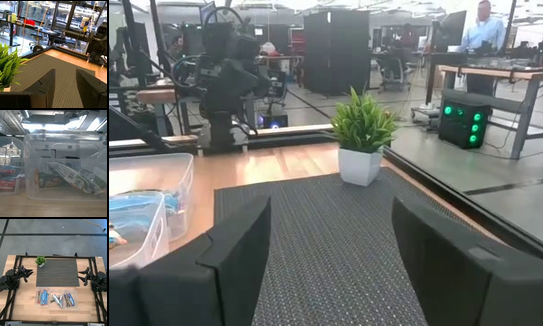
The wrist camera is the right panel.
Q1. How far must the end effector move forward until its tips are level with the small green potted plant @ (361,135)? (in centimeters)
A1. 40.0

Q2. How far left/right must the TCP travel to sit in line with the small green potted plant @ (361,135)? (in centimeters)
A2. 8.0 right

